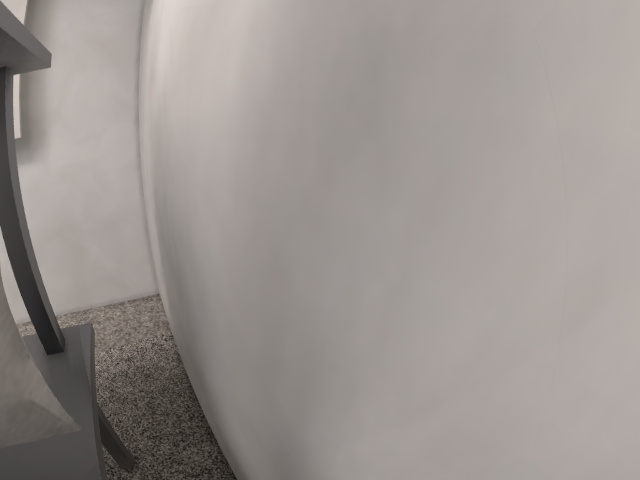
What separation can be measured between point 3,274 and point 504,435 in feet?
8.46

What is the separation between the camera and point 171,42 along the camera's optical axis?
437 millimetres

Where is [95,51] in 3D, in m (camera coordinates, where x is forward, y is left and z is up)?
(1.333, 1.383, 1.161)

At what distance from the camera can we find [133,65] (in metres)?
1.52

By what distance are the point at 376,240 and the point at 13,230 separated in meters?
0.84

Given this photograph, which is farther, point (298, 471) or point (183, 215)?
point (183, 215)

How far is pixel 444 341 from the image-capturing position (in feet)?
0.31

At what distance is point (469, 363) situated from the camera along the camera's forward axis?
86 mm

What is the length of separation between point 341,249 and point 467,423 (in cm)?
8.6

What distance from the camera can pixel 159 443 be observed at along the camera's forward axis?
1030 mm

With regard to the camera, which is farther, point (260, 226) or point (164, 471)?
point (164, 471)

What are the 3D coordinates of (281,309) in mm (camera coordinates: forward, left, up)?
(198, 25, -45)

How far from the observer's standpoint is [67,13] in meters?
1.11

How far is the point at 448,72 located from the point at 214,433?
54.71 inches

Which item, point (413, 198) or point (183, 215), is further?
point (183, 215)

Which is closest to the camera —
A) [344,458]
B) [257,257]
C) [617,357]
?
[617,357]

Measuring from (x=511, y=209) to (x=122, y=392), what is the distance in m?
1.76

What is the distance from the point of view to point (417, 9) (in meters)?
0.08

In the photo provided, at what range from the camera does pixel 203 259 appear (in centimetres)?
38.3

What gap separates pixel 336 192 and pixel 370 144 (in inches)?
1.11

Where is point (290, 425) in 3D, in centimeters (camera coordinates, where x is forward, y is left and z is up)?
(23.6, 2.5, -15.9)

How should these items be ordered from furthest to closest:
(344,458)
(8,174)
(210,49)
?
(8,174) > (210,49) > (344,458)

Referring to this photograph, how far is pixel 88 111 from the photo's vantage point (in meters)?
1.46
